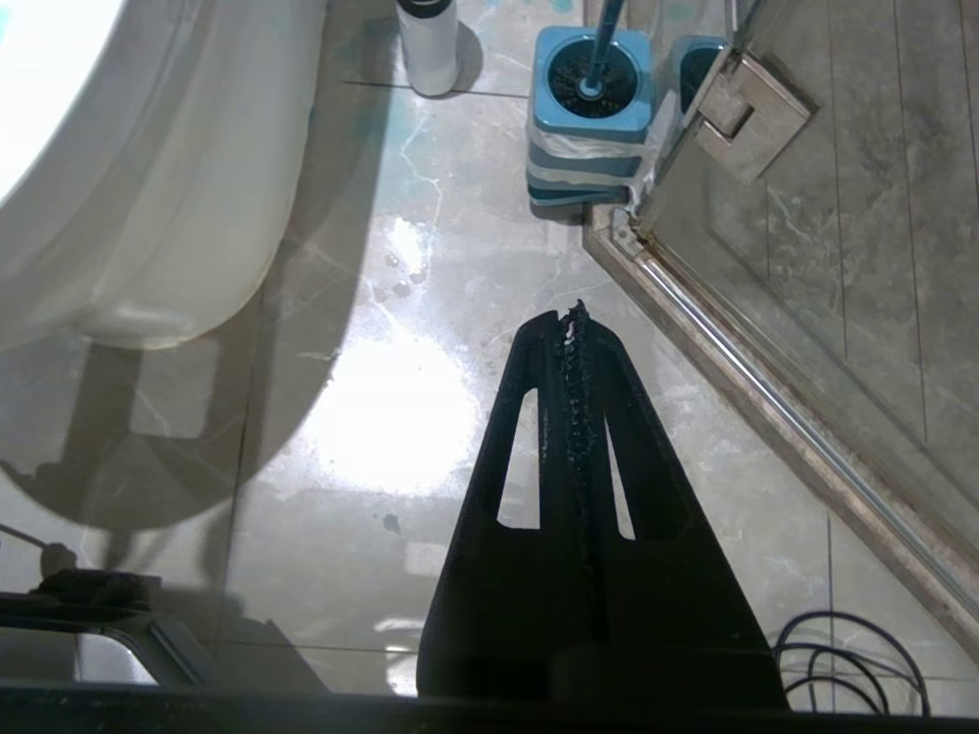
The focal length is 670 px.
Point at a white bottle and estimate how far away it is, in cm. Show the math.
Location: (422, 47)
Edge pixels: (403, 48), (457, 46)
Size in the image = √((457 - 403)² + (48 - 46)²) = 54 px
Physical size ≈ 5.4 cm
Distance from the camera = focal length × physical size / size in the image = 670 × 5.4 / 54 = 67.0 cm
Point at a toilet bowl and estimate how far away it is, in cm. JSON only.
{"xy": [73, 146], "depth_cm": 26.0}
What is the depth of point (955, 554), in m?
0.609
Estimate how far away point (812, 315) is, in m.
0.533
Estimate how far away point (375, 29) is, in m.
0.751
